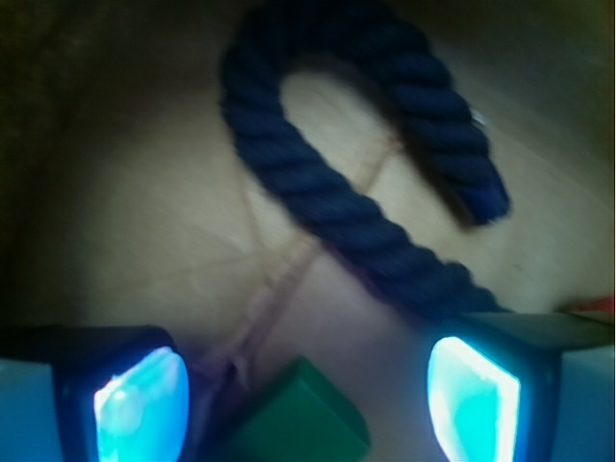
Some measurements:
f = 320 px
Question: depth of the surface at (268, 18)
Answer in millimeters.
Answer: 85 mm.

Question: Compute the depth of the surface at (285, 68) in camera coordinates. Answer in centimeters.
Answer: 9.7 cm.

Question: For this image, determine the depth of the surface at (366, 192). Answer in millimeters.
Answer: 98 mm.

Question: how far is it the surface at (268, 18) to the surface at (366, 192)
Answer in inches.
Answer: 2.2 in.

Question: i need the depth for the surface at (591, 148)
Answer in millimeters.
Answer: 96 mm.

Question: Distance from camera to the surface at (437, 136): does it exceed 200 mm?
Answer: No.

